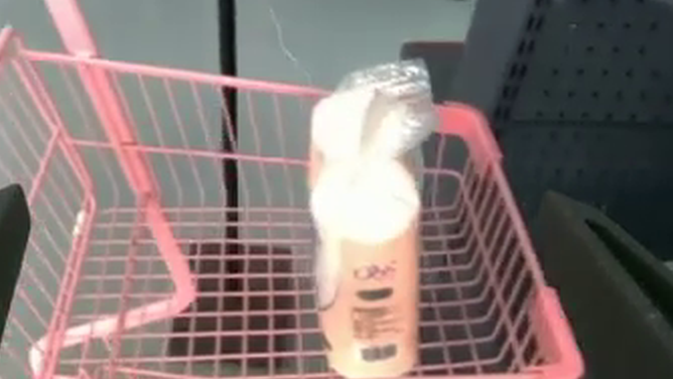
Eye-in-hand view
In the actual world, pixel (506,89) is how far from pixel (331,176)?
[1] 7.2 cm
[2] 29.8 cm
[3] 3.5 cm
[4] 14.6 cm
2

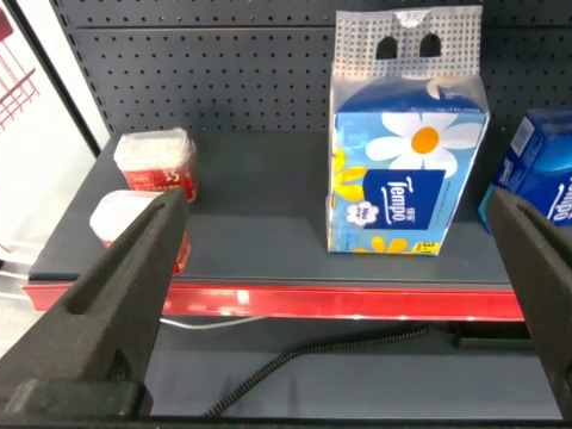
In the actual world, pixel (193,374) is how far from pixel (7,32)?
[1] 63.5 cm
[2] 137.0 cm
1

